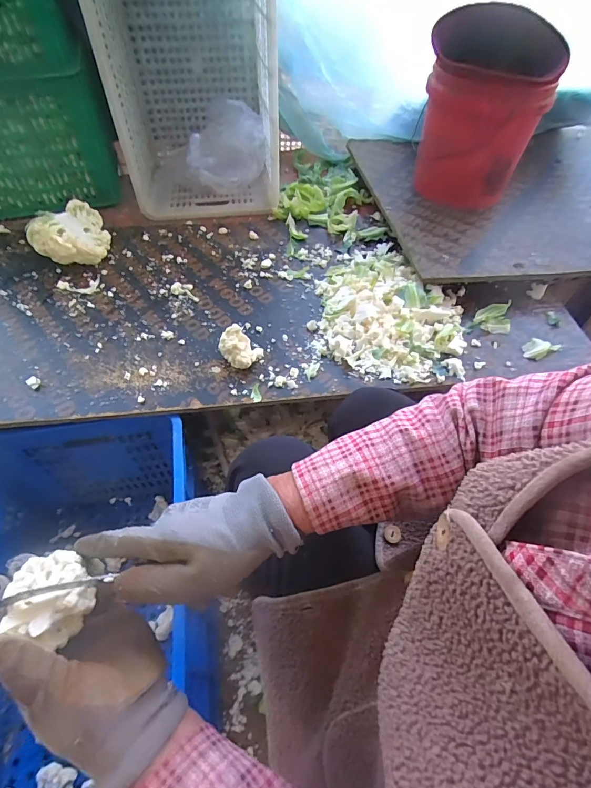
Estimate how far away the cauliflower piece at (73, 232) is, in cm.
85.8
